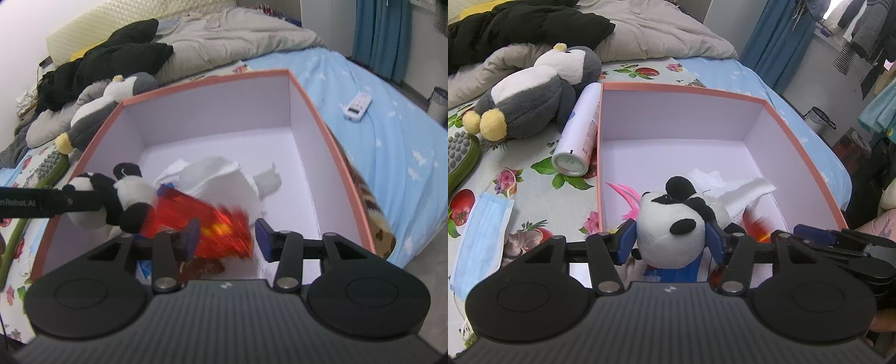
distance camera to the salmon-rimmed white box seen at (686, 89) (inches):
12.5
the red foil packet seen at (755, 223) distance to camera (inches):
12.8
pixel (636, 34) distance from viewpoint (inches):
20.7
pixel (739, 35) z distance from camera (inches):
69.4
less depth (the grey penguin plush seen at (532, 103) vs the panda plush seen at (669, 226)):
panda plush
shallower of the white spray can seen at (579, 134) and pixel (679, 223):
pixel (679, 223)
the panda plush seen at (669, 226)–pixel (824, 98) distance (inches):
90.3
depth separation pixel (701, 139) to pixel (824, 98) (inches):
46.6
